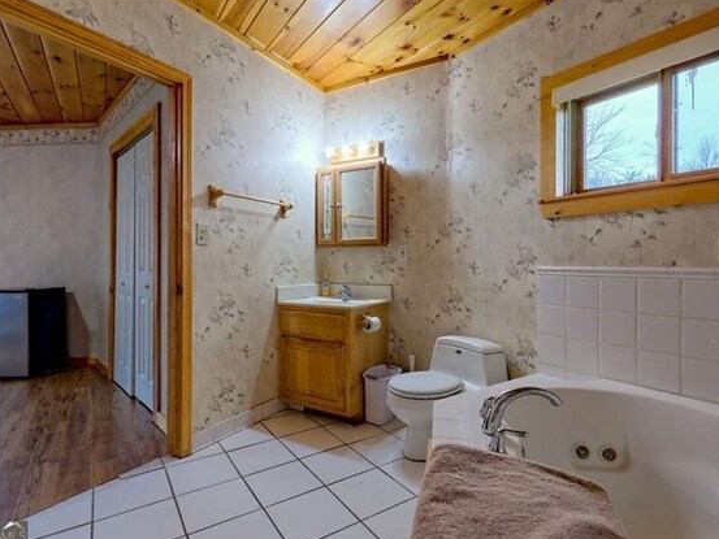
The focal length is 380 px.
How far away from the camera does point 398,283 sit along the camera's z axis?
2564 mm

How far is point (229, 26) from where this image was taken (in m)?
2.17

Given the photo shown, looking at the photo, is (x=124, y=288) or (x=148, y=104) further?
(x=124, y=288)

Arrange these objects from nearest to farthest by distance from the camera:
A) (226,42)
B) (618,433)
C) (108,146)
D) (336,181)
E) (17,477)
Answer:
(618,433)
(17,477)
(226,42)
(336,181)
(108,146)

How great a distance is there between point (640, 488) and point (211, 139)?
2463 mm

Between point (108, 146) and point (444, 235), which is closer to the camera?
point (444, 235)

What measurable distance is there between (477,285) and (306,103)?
5.78ft

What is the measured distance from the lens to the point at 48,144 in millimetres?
3724

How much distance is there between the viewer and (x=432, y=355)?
2.34m

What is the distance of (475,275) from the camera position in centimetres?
221

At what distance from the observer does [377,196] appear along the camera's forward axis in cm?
256

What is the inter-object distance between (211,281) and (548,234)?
5.86 ft

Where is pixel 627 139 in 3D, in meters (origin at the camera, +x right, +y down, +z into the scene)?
(1.20, -0.58, 1.69)

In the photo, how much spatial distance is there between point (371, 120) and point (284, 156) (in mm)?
670

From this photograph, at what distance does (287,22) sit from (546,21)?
1.35 metres

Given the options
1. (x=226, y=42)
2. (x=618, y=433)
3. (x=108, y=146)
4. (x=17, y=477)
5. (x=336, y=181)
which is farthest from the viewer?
(x=108, y=146)

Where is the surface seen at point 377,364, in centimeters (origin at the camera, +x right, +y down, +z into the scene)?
(12, 62, 250)

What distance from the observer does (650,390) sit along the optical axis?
4.98 ft

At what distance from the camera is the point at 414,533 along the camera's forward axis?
761 mm

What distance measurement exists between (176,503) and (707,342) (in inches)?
85.1

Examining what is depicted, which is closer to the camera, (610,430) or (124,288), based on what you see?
(610,430)

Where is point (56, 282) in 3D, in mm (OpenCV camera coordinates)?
(-2942, 127, 3730)

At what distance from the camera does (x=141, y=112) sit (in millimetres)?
2683
